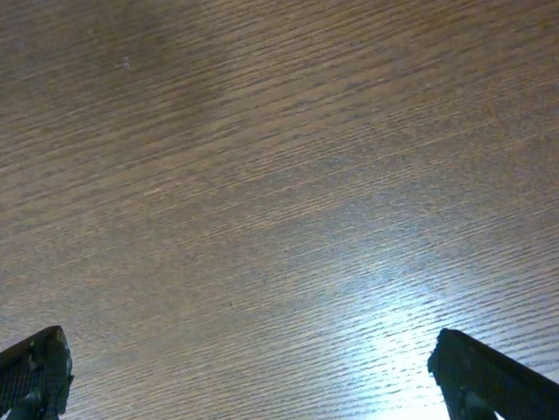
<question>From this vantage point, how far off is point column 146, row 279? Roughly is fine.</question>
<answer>About 19 cm</answer>
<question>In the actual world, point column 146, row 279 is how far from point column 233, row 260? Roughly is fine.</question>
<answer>About 5 cm</answer>
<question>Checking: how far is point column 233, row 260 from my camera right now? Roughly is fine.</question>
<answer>About 19 cm</answer>
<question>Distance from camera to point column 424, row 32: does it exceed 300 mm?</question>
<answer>No</answer>
